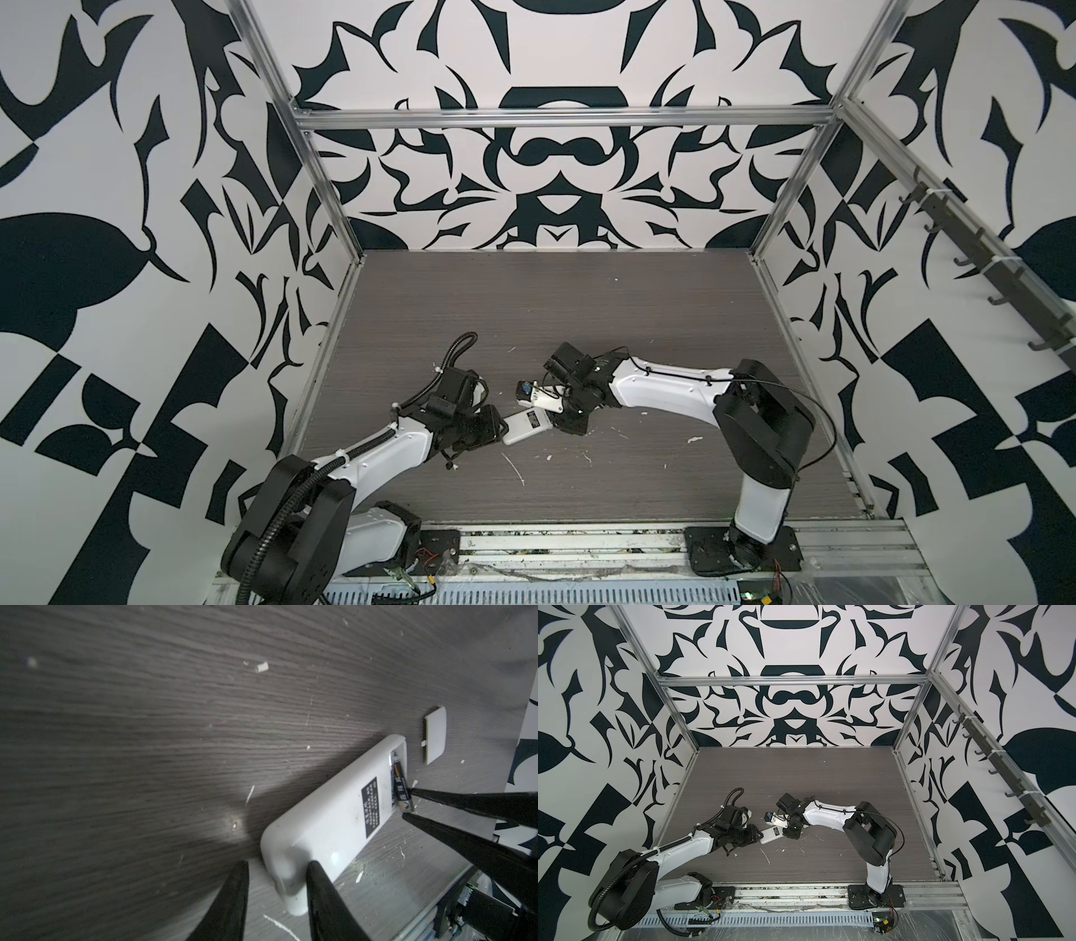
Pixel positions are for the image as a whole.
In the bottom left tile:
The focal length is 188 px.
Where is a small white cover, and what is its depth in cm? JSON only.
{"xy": [435, 735], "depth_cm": 18.8}
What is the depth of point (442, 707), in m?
0.186
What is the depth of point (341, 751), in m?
0.125
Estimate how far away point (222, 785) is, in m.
0.087
